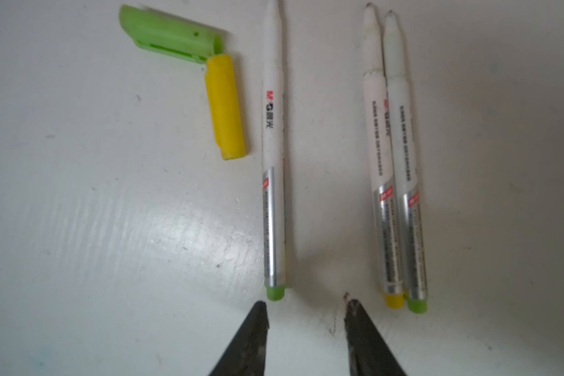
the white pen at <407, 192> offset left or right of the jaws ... Right 0.048 meters.
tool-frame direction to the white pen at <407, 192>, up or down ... Up.
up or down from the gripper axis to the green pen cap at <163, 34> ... Up.
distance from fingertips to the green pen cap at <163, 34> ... 0.127 meters.
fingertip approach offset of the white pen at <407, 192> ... 0.030 meters.
